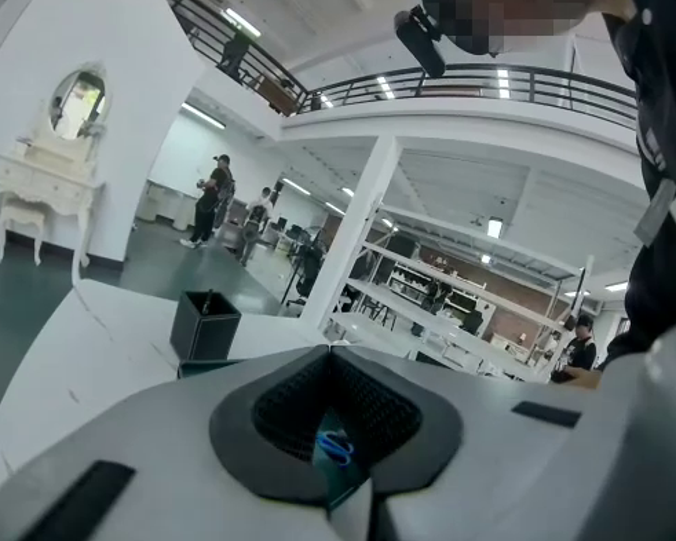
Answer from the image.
Question: How far are the small black open-topped box at (x=203, y=326) and the point at (x=196, y=123) from each other, in m?
Answer: 4.74 metres

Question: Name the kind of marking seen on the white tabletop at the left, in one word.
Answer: Veined

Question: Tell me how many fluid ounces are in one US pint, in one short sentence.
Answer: One US pint contains 16 US fluid ounces.

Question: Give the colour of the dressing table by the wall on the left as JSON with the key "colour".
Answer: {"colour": "white"}

Question: Between the point at (x=196, y=123) and the small black open-topped box at (x=203, y=326), what's closest to the camera?
Answer: the small black open-topped box at (x=203, y=326)

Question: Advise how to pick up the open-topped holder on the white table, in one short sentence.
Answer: Grip it gently by its opposite sides and keep it upright so nothing inside falls out.

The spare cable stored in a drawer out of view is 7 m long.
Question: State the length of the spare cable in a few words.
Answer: 7 m long

Question: Less than 2 metres from the camera: is that where the point at (x=211, y=142) is? Write 1 for yes and 0 for no.
Answer: 0

Question: please estimate depth for the point at (x=273, y=80)
Measure in m.
Answer: 2.78 metres

